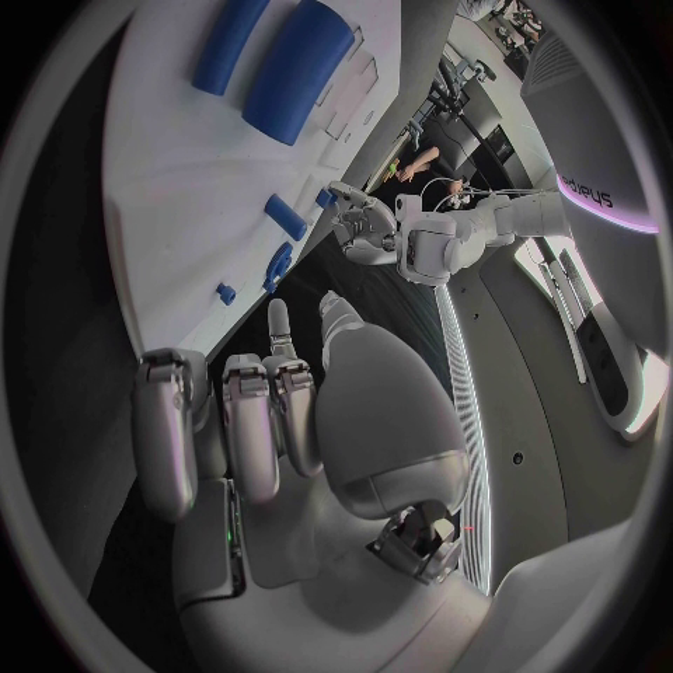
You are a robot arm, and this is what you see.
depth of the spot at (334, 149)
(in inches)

Roughly 7.4 in.

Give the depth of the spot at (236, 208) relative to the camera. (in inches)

It's roughly 4.1 in from the lens.

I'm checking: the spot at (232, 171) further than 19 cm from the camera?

no

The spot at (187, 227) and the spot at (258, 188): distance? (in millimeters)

Best guess: 61 mm.

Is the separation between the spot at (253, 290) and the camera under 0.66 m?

yes

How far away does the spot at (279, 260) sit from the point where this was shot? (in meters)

0.281 m.

